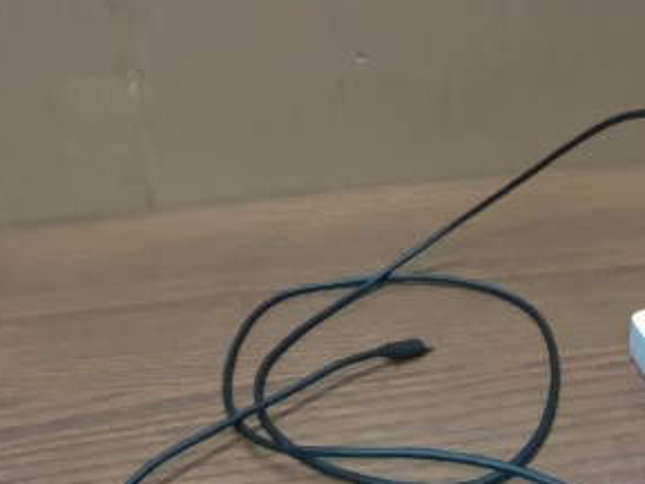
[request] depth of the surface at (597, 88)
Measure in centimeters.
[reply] 58.9 cm
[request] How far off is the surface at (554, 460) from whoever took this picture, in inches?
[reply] 13.1 in
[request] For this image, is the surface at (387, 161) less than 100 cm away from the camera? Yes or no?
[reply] yes
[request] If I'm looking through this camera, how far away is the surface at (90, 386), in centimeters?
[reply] 42.7 cm
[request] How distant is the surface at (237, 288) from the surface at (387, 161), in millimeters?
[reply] 192 mm
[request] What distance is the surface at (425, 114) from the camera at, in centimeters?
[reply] 60.3 cm
